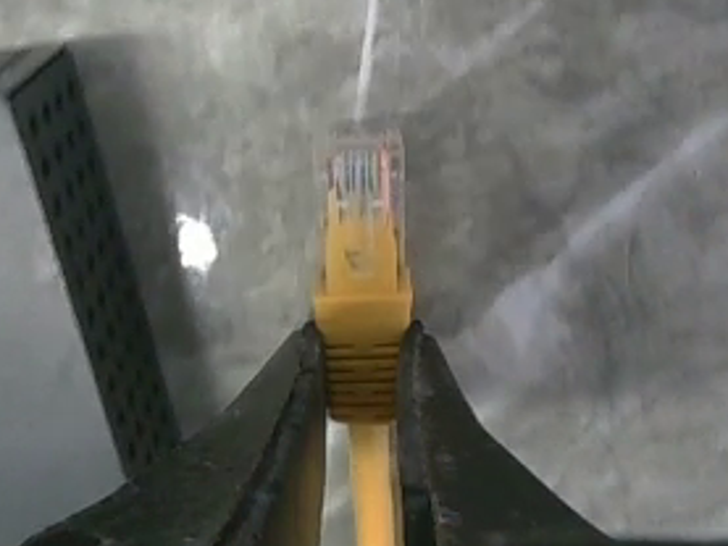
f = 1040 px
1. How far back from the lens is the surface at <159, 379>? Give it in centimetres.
I'd say 15.4 centimetres.
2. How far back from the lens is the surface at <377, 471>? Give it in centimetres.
I'd say 15.7 centimetres.
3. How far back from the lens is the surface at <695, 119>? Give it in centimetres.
I'd say 13.8 centimetres.
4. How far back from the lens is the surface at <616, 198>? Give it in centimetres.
I'd say 14.3 centimetres.
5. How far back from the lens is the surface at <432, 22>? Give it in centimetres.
I'd say 13.3 centimetres.
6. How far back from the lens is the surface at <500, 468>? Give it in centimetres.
I'd say 9.3 centimetres.
